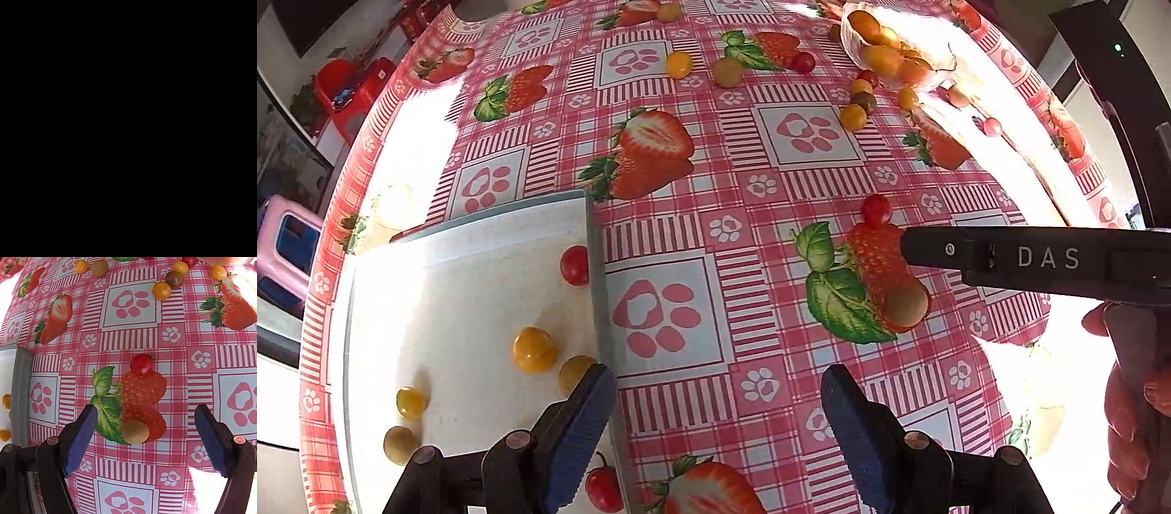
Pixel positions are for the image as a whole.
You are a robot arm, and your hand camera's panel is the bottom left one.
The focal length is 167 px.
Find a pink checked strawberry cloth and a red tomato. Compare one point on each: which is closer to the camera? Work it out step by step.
Pink checked strawberry cloth: pixel (133, 307), depth ≈ 19.3 cm
Red tomato: pixel (141, 364), depth ≈ 15.7 cm
Comparison: 15.7 < 19.3
Closer: red tomato
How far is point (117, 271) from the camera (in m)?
0.217
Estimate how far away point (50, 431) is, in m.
0.180
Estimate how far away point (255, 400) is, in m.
0.137
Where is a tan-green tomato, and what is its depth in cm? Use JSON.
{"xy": [135, 432], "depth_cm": 14.0}
